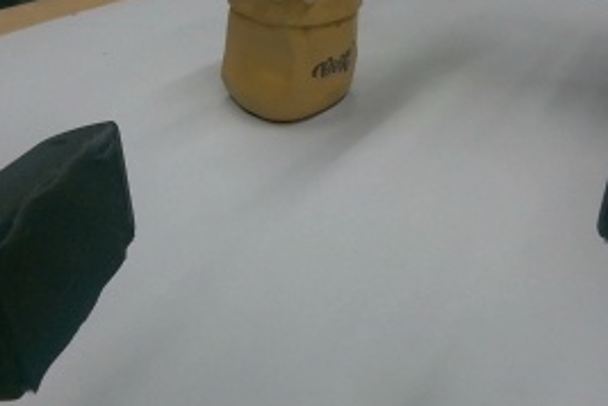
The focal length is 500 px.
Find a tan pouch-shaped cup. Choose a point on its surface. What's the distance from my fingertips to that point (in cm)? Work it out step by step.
Where the fingertips would meet: at (374, 168), depth ≈ 11.2 cm
Tan pouch-shaped cup: at (292, 37), depth ≈ 26.7 cm
Forward = object depth - fingertip depth = 26.7 - 11.2 = 15.5 cm
Right of the fingertips ≈ -3.0 cm
Down from the fingertips ≈ -6.8 cm
Distance = sqrt(forward^2 + right^2 + down^2) = sqrt(15.5^2 + (-3.0)^2 + (-6.8)^2) = 17.2 cm
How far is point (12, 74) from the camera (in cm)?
32.4
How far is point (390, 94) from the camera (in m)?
0.338
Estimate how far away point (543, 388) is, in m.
0.175
